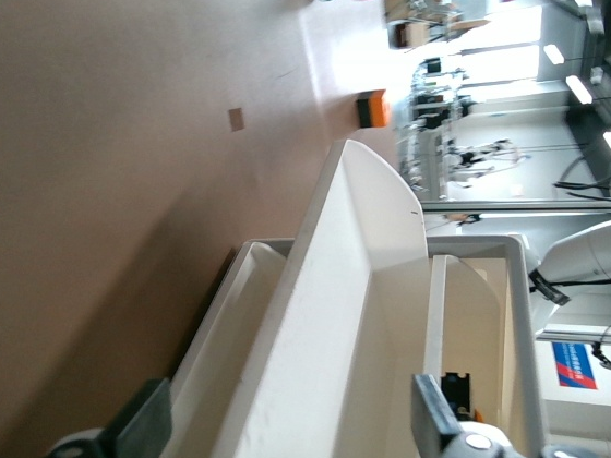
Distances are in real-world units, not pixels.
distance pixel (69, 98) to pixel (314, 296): 0.20m
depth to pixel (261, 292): 0.48m
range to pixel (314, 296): 0.27m
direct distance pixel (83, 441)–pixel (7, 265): 0.17m
